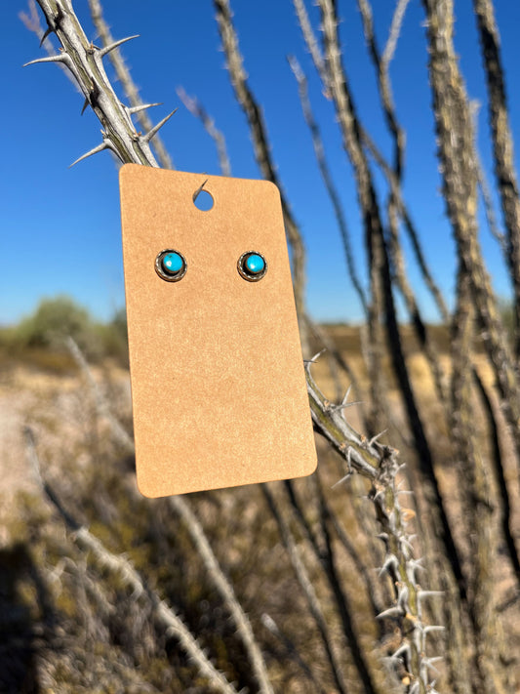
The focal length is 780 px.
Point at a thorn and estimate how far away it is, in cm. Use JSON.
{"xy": [49, 60], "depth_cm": 22.0}
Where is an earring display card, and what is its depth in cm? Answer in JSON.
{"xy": [211, 334], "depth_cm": 22.9}
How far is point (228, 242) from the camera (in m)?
0.24
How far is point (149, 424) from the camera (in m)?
0.22
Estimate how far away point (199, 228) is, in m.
0.23
